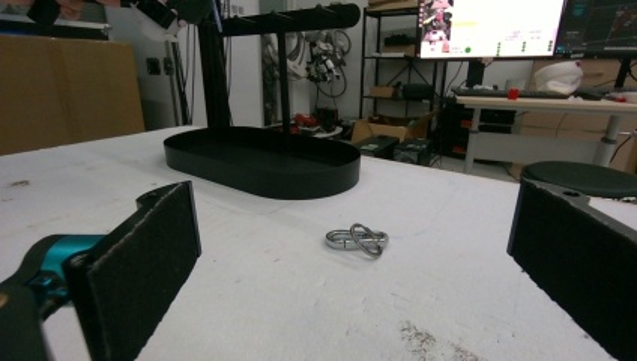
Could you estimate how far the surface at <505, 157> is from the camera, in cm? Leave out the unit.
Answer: 169.8
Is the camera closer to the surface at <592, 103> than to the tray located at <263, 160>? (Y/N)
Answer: N.
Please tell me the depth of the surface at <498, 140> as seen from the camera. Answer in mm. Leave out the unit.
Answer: 1689
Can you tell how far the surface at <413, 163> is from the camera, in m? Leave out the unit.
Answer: 1.802
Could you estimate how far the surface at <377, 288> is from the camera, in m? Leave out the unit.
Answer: 0.212
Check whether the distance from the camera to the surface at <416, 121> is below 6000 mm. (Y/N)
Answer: Y.
